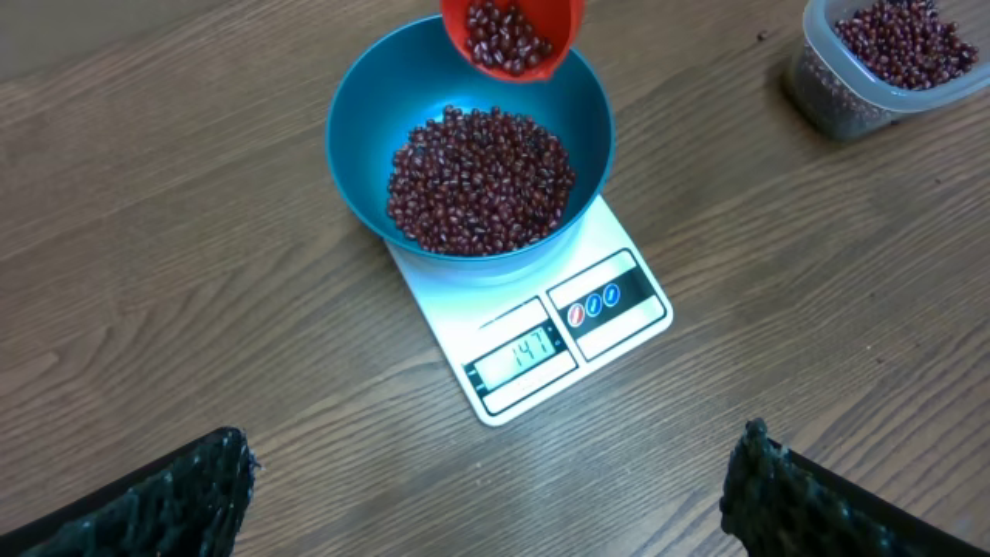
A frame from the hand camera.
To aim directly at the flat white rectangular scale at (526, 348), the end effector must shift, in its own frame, down.
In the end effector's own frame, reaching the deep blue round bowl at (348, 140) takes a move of 3.6 inches to the left, 0.5 inches up and 9.5 inches forward.
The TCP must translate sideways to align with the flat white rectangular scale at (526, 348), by 0.8 inches to the right.
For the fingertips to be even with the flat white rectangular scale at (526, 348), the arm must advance 8.3 inches.
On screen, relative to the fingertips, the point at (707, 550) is lower.
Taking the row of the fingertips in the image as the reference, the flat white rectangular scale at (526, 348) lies above it.
